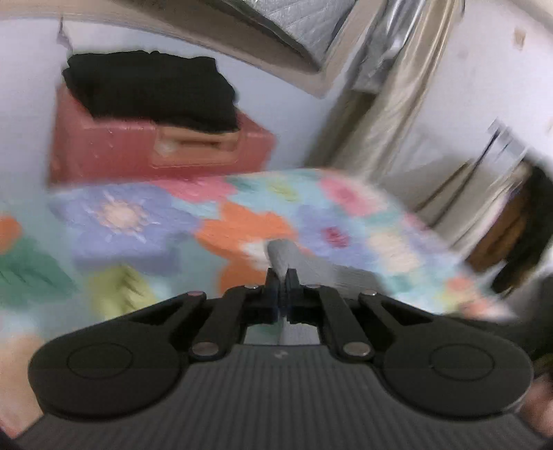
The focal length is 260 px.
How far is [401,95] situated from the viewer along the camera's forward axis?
3.240 feet

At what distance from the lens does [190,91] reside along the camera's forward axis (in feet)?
1.270

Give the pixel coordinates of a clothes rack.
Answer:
[519, 215]

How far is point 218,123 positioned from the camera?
43.1cm

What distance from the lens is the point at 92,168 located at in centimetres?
30.4

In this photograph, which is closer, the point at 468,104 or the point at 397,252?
the point at 397,252

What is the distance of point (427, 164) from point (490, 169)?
0.478 meters

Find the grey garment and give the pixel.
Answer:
(296, 259)

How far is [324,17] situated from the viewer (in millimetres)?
707

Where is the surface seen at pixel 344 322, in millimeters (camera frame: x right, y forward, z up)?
(20, 73, -32)

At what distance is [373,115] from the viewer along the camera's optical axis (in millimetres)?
1057

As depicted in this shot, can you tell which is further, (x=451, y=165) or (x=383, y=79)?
(x=451, y=165)

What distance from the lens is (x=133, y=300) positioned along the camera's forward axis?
183mm

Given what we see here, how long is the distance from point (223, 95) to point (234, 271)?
0.353m

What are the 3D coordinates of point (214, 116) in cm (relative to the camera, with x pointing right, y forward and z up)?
(-11.1, 41.8, 17.5)

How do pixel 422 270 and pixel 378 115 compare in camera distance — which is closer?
pixel 422 270

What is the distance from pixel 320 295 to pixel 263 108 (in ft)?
3.186

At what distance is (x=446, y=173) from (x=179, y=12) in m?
1.419

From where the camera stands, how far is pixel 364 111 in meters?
1.149
